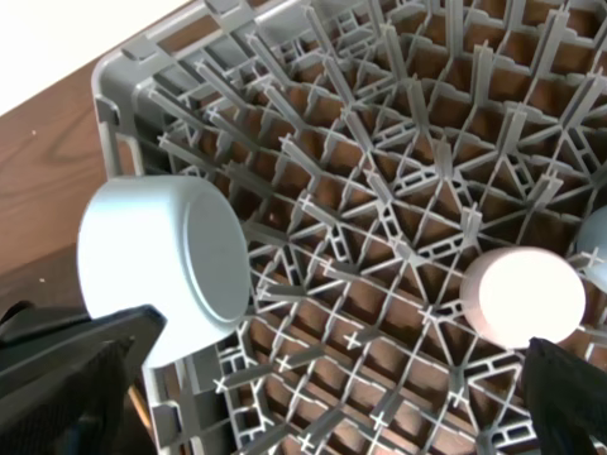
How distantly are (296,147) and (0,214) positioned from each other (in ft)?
1.498

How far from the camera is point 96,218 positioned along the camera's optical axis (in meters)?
0.211

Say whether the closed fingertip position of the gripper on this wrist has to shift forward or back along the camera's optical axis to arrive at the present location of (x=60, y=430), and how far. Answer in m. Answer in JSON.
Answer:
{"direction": "back", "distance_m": 0.019}

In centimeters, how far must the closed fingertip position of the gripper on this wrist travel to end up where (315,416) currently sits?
29.8

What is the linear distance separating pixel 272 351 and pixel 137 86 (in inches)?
11.92

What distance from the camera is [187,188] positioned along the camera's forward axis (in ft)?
0.733

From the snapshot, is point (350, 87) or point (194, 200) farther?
point (350, 87)

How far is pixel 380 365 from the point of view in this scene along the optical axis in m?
0.350

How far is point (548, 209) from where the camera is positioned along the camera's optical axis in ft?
1.049

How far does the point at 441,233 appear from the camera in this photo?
1.132ft

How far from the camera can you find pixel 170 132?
1.534 ft

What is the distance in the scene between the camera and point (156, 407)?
0.315m

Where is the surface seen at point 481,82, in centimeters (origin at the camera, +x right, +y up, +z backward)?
(14.1, 11.4, -31.5)

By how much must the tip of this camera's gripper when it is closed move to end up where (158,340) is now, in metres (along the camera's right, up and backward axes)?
(-0.078, -0.023, -0.117)

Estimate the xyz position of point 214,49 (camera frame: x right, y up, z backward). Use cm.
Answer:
(-9.1, 18.2, -42.4)

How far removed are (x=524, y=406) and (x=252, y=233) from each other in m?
0.255

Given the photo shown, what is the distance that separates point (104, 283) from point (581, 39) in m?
0.396

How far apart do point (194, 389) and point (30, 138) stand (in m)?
0.432

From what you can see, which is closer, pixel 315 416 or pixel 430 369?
pixel 430 369

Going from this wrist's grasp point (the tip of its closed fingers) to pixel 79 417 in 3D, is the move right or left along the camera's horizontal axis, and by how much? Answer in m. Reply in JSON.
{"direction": "left", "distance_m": 0.048}

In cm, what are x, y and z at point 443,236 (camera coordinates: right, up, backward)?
(12.0, -0.8, -34.4)

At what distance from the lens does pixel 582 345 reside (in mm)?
296

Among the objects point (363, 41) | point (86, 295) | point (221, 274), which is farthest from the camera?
point (363, 41)

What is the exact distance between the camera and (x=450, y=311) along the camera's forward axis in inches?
13.02

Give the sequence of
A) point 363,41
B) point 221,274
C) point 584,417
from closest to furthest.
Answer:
point 584,417 → point 221,274 → point 363,41

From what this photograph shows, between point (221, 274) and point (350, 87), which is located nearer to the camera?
point (221, 274)

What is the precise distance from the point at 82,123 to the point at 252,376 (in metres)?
0.402
